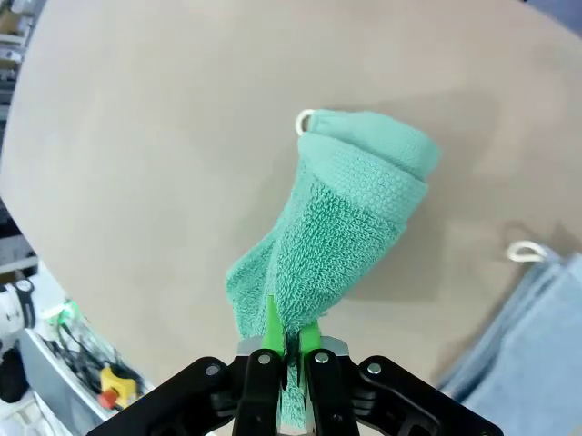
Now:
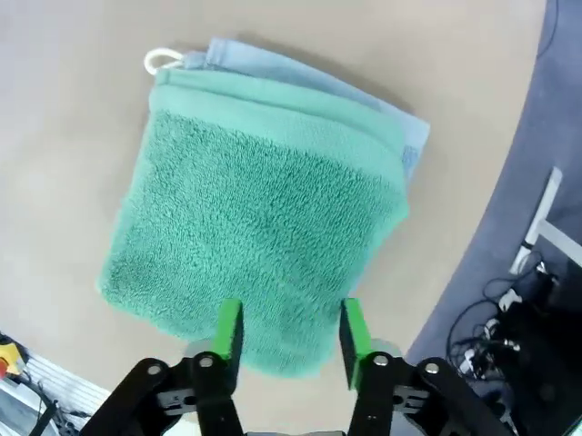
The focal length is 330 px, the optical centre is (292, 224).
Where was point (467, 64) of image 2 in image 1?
out of view
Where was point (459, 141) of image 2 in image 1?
out of view
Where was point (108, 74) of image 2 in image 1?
[463, 230]
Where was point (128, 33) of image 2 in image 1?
[492, 198]
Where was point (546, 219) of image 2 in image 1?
out of view
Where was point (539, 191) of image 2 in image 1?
out of view
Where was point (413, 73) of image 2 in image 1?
out of view
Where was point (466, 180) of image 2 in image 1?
out of view
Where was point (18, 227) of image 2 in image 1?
hidden
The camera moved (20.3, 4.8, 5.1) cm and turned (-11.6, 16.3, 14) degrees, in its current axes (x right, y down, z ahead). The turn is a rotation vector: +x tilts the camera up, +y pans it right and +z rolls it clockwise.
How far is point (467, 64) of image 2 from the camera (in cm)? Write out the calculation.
Same point in image 1: out of view, so can't triangulate
Depth ≈ 20.1 cm
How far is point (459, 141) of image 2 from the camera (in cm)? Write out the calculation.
Same point in image 1: out of view, so can't triangulate
Depth ≈ 22.2 cm
